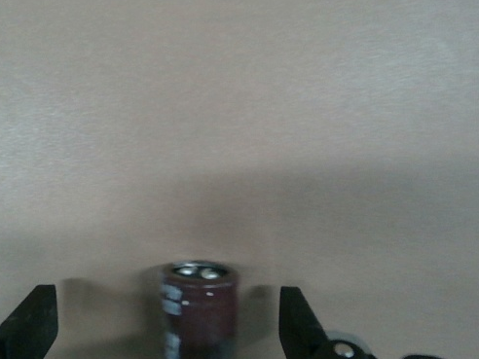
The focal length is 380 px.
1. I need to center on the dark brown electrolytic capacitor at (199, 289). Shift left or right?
right
